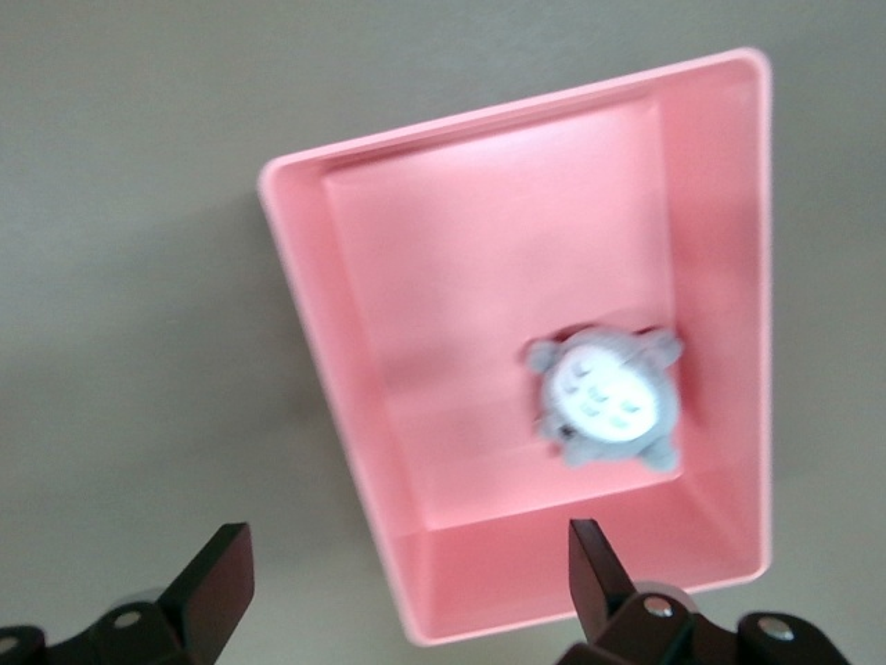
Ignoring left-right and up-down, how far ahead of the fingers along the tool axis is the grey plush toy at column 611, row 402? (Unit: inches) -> 6.7
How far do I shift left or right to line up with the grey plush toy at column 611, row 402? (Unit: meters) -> 0.115 to the right
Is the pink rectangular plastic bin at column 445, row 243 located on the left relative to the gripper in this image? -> No
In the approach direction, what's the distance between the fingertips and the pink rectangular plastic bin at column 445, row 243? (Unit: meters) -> 0.210
